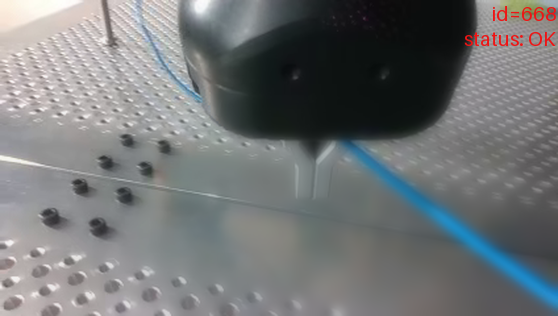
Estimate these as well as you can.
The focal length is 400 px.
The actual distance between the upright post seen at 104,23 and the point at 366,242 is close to 40 cm.
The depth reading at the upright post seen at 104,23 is 46 cm.
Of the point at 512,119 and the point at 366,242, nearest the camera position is the point at 366,242.
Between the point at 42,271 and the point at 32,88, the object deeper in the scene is the point at 32,88.
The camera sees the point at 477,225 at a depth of 26 cm.
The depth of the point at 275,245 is 23 cm.
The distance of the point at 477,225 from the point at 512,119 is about 18 cm.
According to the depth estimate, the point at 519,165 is 32 cm from the camera.
